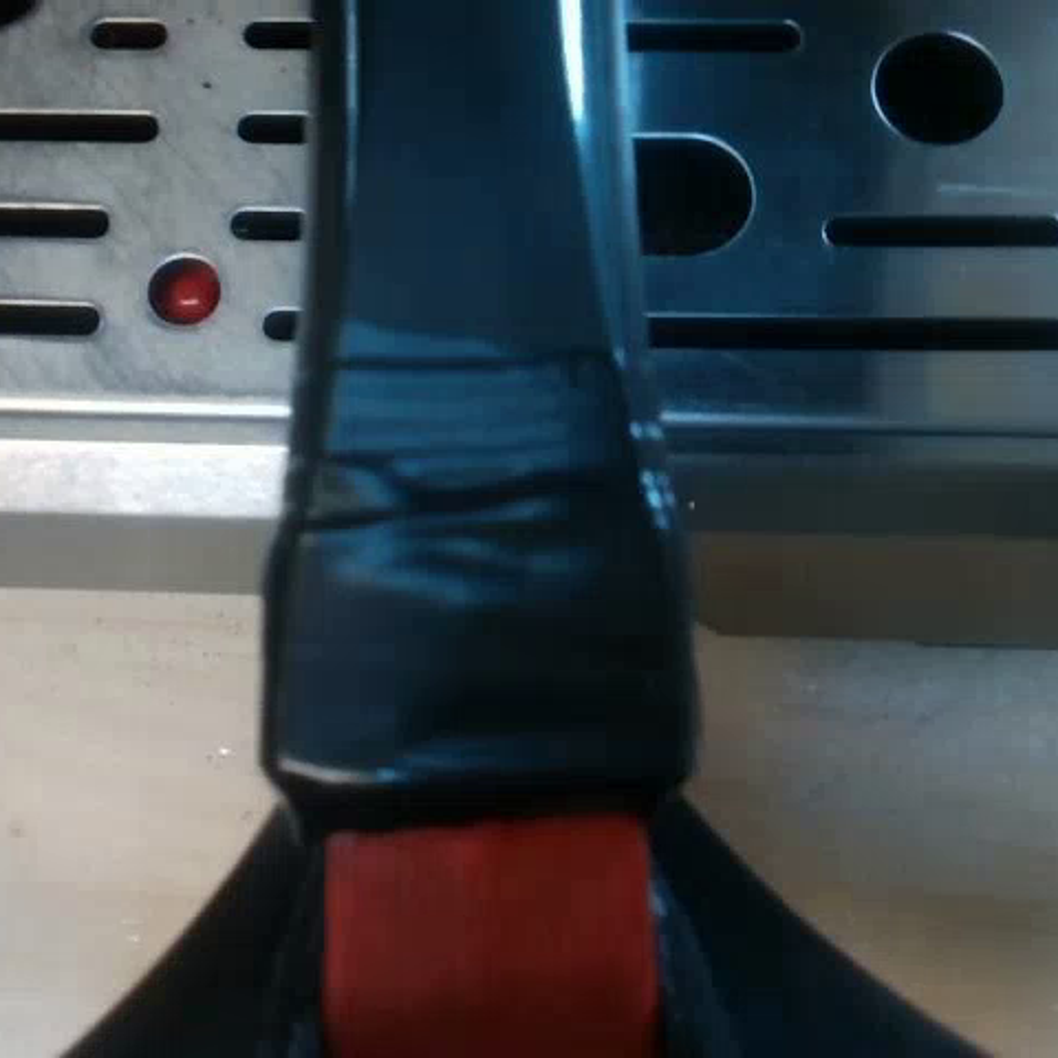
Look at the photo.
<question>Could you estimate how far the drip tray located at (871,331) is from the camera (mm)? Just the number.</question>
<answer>199</answer>
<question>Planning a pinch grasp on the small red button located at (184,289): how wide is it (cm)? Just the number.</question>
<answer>1.0</answer>
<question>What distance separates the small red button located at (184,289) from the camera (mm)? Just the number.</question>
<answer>205</answer>
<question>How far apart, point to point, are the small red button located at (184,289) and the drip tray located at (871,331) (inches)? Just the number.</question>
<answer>4.0</answer>
